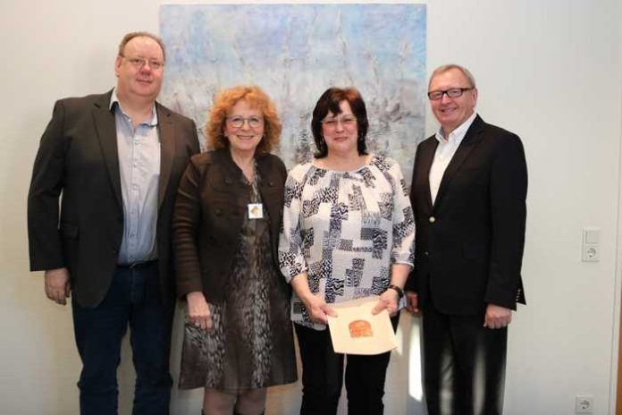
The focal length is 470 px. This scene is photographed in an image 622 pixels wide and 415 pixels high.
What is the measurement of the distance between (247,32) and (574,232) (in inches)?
74.2

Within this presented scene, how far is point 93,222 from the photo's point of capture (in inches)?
71.7

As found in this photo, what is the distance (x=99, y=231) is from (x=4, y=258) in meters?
0.93

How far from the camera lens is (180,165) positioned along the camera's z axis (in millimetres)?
1907

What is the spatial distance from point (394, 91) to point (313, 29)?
493 mm

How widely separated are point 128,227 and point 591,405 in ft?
7.94

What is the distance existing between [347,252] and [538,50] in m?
1.42

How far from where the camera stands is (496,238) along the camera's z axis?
5.83 ft

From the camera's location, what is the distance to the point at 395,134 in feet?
7.55

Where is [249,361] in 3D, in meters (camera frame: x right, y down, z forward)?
(-0.24, 0.61, 1.84)

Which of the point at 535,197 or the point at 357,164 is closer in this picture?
the point at 357,164

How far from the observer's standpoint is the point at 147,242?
1907 millimetres

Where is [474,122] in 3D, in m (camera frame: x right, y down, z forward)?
(0.66, -0.35, 1.88)

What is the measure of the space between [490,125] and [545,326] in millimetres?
1150

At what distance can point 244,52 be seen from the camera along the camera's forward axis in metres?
2.26

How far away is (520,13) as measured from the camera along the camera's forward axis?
7.34 feet

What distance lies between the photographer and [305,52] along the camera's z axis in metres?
2.26

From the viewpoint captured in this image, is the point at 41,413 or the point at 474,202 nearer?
the point at 474,202

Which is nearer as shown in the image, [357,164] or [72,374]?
[357,164]

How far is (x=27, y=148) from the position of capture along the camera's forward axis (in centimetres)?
232

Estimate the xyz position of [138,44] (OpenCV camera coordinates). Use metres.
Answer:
(-0.70, -0.66, 1.89)
